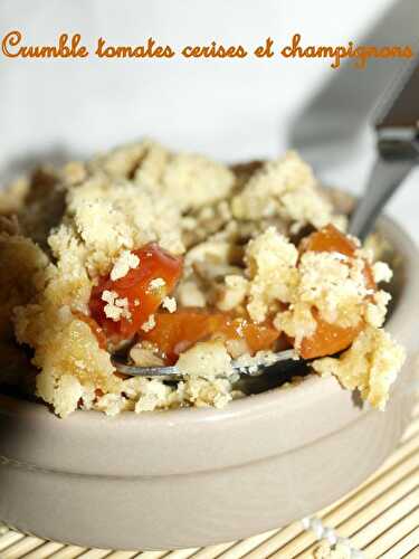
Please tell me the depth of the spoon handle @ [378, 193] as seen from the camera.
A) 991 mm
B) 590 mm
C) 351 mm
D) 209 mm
C

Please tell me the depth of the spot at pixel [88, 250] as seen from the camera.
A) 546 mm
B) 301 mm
B

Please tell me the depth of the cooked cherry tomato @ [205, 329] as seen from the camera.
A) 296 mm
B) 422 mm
A

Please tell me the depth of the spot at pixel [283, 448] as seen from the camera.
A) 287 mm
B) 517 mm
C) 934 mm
A

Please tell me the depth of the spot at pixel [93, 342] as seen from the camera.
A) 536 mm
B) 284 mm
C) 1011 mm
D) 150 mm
B

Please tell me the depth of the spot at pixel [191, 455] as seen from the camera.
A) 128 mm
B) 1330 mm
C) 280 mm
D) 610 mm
C

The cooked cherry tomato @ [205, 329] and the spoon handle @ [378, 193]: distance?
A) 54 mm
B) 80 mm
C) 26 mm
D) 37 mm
B

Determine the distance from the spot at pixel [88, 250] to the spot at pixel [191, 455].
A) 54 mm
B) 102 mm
A

